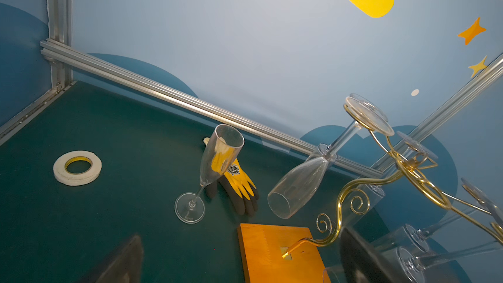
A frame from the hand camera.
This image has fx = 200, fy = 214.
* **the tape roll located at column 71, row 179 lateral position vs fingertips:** 11.9 inches left
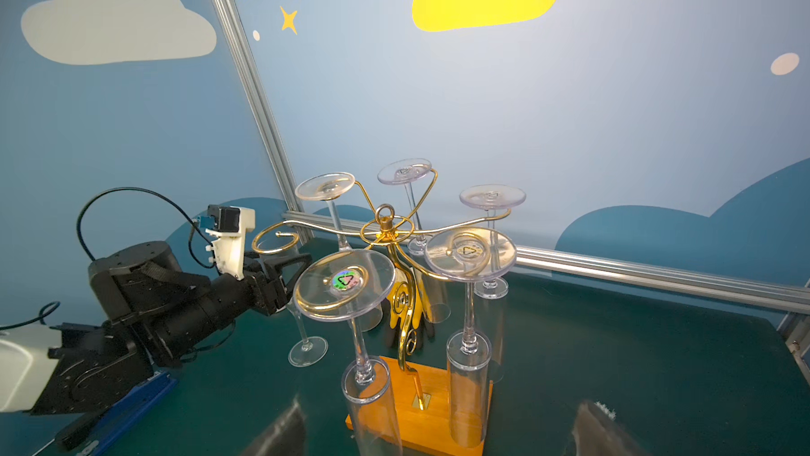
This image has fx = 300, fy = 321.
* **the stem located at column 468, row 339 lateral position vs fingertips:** 1.4 inches right
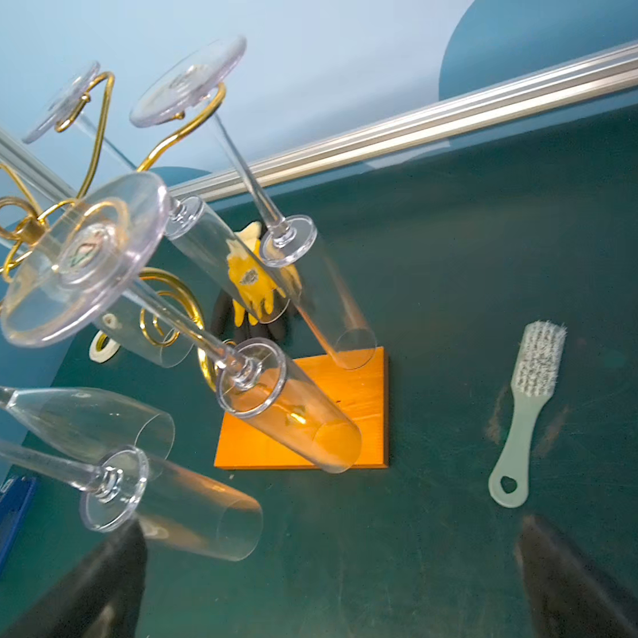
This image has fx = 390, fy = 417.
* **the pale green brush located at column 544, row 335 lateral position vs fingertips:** 8.5 inches right
